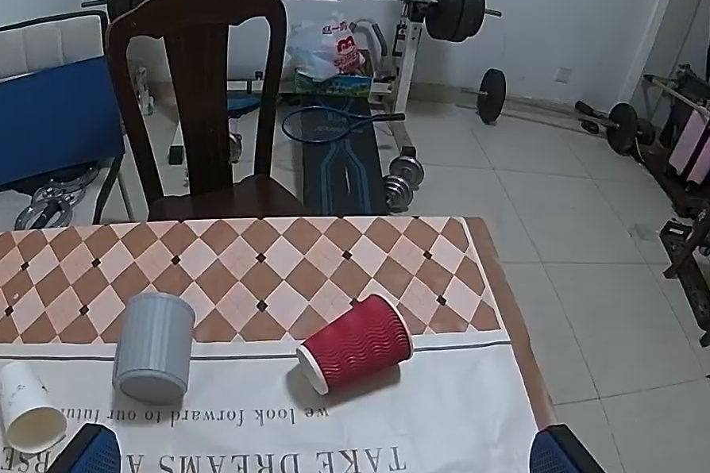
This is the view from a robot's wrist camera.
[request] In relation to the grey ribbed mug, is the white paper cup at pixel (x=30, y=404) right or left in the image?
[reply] left
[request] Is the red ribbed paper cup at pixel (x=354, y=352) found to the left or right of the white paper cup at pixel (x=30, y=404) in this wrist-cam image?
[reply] right
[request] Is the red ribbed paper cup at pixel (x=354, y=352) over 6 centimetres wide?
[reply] yep
